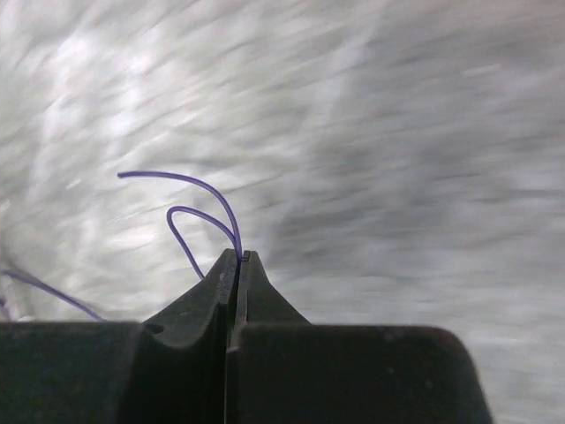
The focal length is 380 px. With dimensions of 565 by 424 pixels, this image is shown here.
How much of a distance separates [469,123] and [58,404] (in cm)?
16.6

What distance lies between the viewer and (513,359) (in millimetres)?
193

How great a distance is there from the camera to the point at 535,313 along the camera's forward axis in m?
0.18

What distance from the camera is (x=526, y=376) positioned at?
0.20 m

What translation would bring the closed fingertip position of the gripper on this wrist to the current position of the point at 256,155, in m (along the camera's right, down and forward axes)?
(0.005, -0.042, 0.012)

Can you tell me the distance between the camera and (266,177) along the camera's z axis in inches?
6.45

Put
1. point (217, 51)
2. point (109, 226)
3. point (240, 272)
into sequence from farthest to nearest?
1. point (109, 226)
2. point (217, 51)
3. point (240, 272)

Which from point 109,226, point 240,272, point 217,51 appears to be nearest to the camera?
point 240,272

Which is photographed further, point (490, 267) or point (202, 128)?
point (490, 267)

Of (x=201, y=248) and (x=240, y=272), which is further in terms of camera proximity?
(x=201, y=248)

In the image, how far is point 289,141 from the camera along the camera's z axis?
15.9 centimetres

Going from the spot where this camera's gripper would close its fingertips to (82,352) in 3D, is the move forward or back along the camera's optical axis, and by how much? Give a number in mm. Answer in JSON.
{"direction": "back", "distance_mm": 118}

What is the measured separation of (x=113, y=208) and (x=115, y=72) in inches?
2.30

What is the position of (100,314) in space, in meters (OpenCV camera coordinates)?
(-0.091, 0.051, 0.184)

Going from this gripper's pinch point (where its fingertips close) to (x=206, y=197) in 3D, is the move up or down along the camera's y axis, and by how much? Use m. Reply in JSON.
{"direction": "up", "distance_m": 0.024}

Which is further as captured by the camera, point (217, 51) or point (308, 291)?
point (308, 291)

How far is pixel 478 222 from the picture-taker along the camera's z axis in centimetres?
17.0

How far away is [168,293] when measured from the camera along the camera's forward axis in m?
0.18

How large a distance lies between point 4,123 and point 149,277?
0.09 m

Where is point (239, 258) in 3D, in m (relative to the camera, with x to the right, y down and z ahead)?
(-0.015, 0.016, 0.133)

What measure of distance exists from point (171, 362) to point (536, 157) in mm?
170

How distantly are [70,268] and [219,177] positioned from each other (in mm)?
87

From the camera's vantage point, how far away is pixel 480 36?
5.80 inches

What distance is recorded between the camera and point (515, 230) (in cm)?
17.2

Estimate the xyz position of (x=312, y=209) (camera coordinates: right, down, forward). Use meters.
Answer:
(0.013, -0.001, 0.168)

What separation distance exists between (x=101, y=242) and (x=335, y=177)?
0.11 m

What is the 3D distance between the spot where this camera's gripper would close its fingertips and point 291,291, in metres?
0.04
